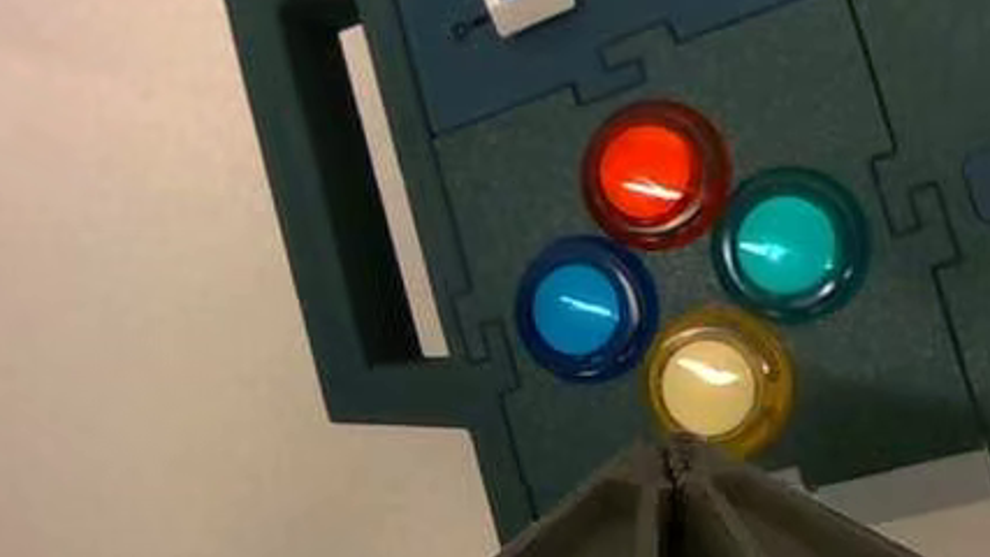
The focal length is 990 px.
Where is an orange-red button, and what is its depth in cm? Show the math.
Position in the image: (654, 170)
Endpoints: (657, 100), (657, 249)
Span in pixels = 249 - 100 = 149 px
Physical span ≈ 3.2 cm
Depth = focal length * physical span / span in pixels = 990 * 3.2 / 149 = 21.3 cm
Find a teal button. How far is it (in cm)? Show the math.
Position in the image: (789, 240)
Endpoints: (760, 312), (827, 179)
Span in pixels = sqrt((827 - 760)^2 + (312 - 179)^2) = 149 px
Physical span ≈ 3.0 cm
Depth = focal length * physical span / span in pixels = 990 * 3.0 / 149 = 19.9 cm
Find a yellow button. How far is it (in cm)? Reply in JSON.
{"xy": [717, 381], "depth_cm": 20.5}
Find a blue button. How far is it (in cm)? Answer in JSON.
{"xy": [583, 307], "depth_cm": 21.2}
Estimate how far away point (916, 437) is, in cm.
19.7
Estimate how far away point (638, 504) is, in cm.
11.0
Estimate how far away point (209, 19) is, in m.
0.356
